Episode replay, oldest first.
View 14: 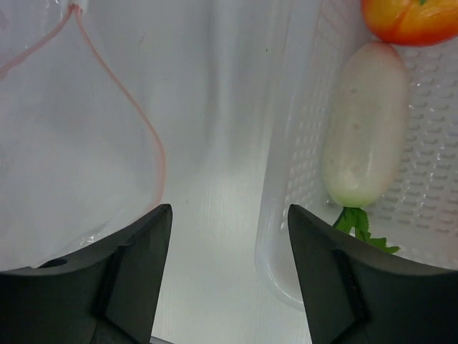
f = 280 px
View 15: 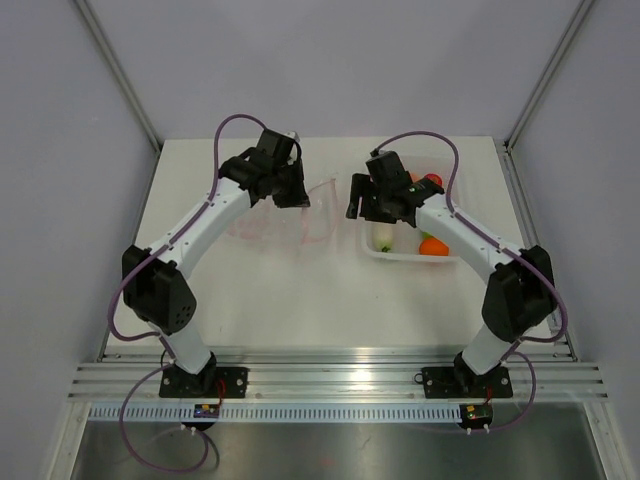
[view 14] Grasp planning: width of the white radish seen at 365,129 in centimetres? Roughly 6.0 centimetres.
